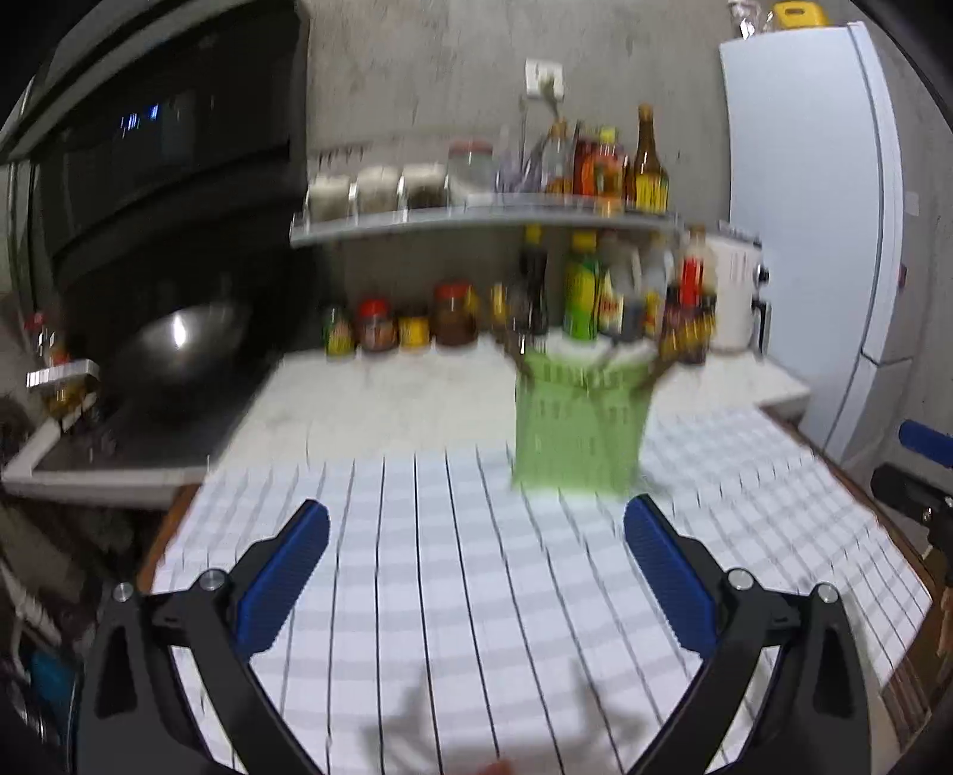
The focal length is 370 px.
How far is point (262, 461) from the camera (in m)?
0.460
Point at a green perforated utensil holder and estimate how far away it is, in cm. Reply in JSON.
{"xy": [581, 421], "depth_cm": 35.3}
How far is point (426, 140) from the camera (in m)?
0.622
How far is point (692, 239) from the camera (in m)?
0.596
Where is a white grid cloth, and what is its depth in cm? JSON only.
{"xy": [471, 620], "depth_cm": 26.8}
